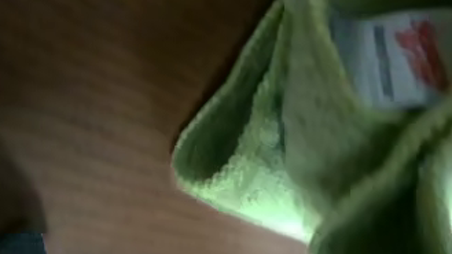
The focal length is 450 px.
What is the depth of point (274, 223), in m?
0.119
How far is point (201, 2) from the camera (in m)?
0.107
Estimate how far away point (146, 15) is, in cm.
9.9
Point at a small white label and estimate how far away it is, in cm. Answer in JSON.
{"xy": [400, 48], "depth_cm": 9.2}
